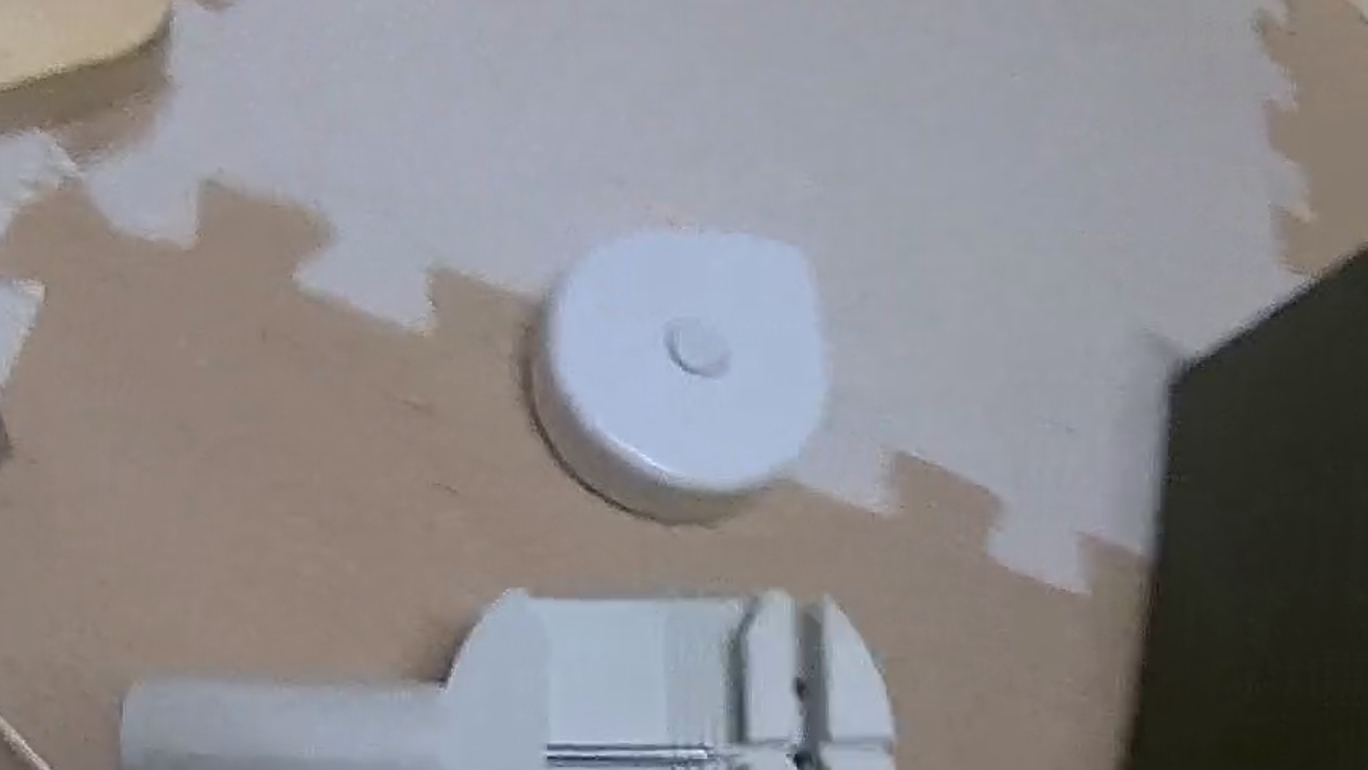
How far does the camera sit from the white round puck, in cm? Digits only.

20.3

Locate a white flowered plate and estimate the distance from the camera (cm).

can't see any white flowered plate

